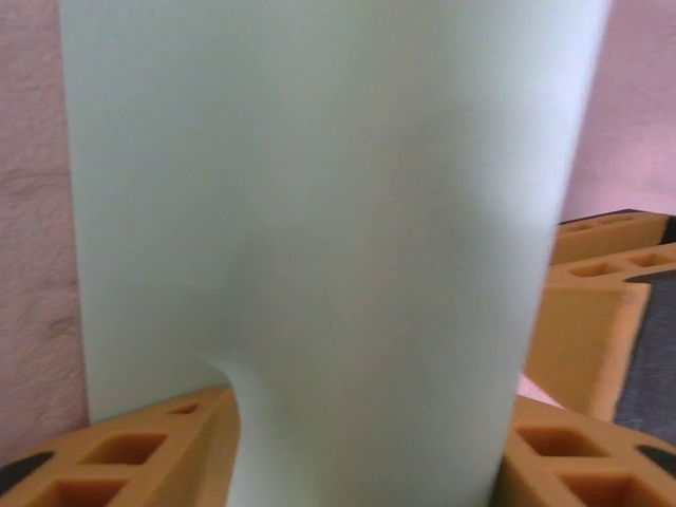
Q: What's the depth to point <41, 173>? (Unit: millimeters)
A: About 60 mm from the camera.
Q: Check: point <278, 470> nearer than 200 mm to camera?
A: Yep.
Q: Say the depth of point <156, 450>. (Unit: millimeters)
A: Estimated at 66 mm.
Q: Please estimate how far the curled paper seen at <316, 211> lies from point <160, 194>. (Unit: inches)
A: Best guess: 1.0 in.
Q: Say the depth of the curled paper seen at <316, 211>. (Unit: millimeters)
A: It's about 72 mm away.
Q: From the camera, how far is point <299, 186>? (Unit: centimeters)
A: Its depth is about 7.2 cm.
